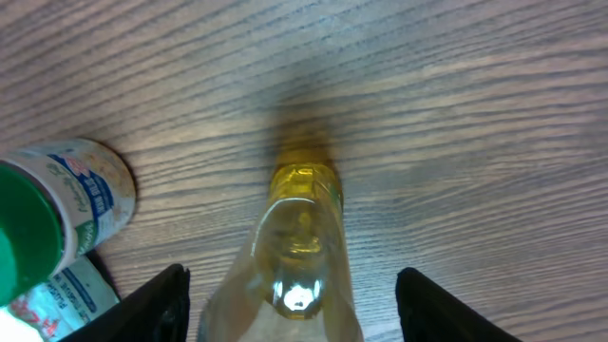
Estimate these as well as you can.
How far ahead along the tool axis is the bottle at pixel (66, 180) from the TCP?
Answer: 2.5 inches.
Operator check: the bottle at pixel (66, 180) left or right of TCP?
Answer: Left.
